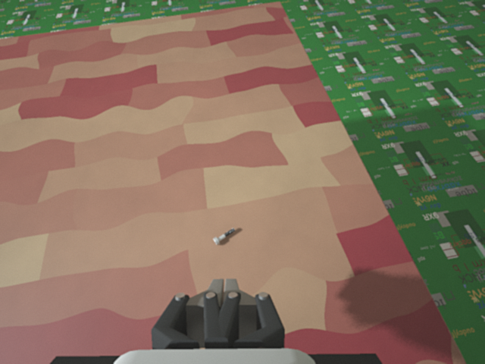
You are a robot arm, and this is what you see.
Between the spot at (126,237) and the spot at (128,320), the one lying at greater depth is the spot at (126,237).
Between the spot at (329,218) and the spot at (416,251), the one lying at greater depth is the spot at (416,251).
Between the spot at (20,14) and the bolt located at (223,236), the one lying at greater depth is the spot at (20,14).
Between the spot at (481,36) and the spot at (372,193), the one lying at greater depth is the spot at (481,36).
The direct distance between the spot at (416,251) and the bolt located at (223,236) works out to 0.904 m.
